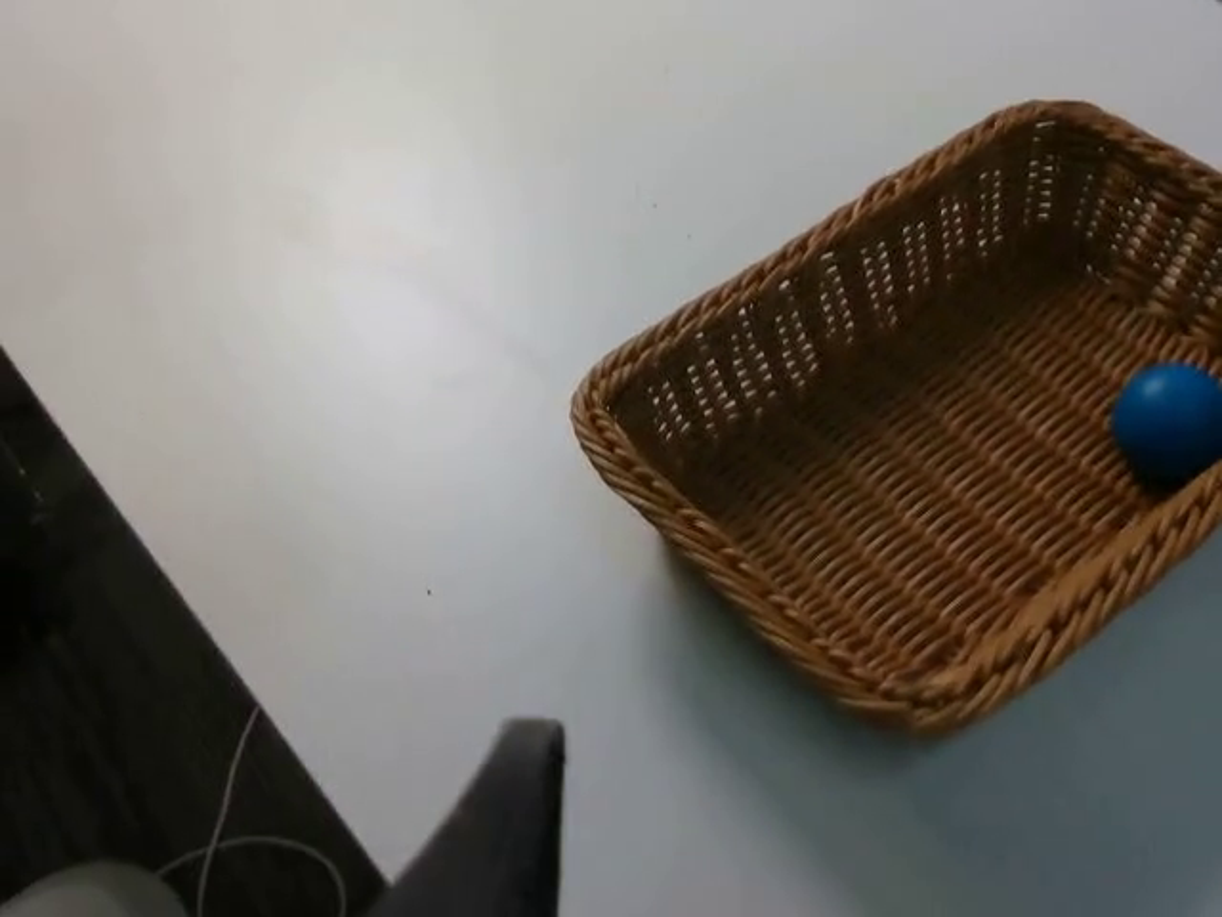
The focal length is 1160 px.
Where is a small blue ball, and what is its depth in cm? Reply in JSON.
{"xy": [1169, 409], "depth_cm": 45.4}
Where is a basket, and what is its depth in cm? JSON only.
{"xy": [863, 430], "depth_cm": 50.5}
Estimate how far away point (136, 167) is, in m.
0.67
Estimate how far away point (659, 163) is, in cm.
64.3
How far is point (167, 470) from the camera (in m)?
0.53
